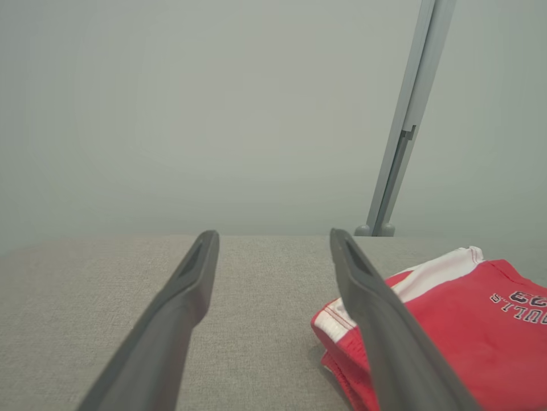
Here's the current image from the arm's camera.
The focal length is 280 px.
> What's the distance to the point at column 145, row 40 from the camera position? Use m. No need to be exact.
Maybe 0.53 meters.
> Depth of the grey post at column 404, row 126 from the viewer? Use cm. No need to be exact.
Roughly 66 centimeters from the viewpoint.
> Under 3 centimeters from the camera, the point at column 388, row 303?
No.
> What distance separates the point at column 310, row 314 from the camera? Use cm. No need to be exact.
Roughly 27 centimeters from the viewpoint.
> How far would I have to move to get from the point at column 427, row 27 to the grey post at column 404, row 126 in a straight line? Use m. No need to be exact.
Close to 0.20 meters.
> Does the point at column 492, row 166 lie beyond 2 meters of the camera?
No.
